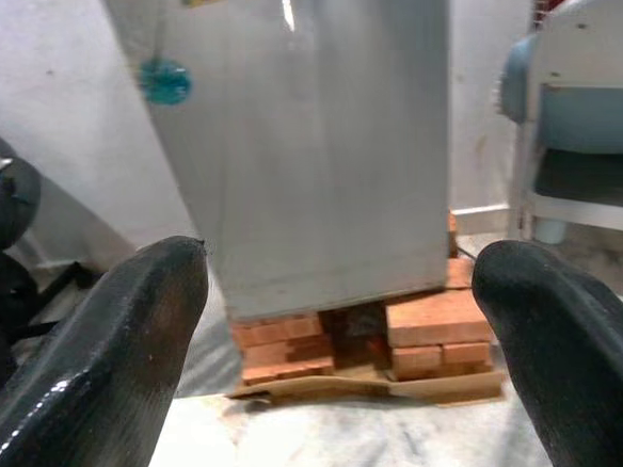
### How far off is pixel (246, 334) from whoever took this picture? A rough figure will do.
about 40 inches

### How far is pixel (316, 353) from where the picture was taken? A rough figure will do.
about 39 inches

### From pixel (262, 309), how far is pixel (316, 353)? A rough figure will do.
about 7 inches

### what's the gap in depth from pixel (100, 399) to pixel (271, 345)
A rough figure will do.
about 39 inches

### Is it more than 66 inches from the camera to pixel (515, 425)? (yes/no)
no

